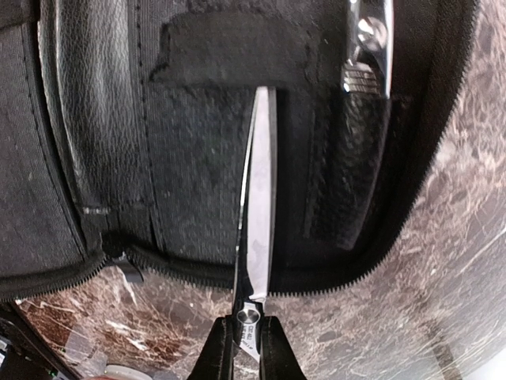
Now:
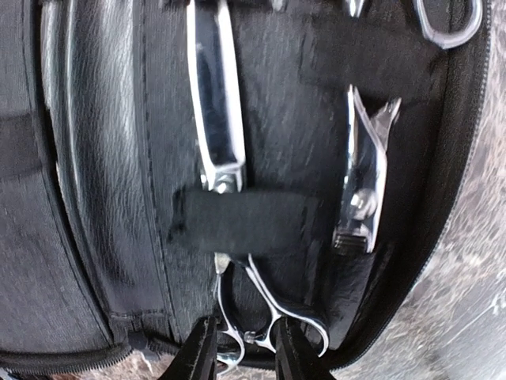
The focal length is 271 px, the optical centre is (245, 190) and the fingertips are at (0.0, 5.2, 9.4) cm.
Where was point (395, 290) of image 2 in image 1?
[412, 172]
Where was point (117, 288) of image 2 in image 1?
[90, 167]
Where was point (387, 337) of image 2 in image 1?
[401, 251]
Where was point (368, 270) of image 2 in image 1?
[385, 129]
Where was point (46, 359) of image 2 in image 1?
[14, 282]
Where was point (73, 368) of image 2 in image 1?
[42, 290]
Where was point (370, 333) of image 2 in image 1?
[387, 233]
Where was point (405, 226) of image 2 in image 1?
[418, 82]
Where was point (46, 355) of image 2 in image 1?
[14, 277]
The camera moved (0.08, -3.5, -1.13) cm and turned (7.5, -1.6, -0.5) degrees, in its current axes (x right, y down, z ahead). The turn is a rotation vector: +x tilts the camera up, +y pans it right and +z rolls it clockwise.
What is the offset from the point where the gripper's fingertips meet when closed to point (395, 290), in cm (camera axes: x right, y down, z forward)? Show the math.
In image 1: (412, 172)
Lens distortion: too large to triangulate
Estimated depth ~ 8.3 cm
Right of the camera ~ 5.4 cm
Down from the camera ~ 3.6 cm
From the fingertips = (right, down, depth) - fingertips = (5.4, 3.6, 8.3) - (0.0, 5.2, 9.4) = (5.4, -1.6, -1.1) cm
Between the fingers? no
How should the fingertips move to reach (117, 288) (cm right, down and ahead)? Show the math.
In image 1: (90, 167)
Lens distortion: too large to triangulate
Estimated depth ~ 9.2 cm
Right of the camera ~ -4.9 cm
Down from the camera ~ 3.8 cm
From the fingertips = (right, down, depth) - fingertips = (-4.9, 3.8, 9.2) - (0.0, 5.2, 9.4) = (-4.9, -1.4, -0.2) cm
Between the fingers? maybe
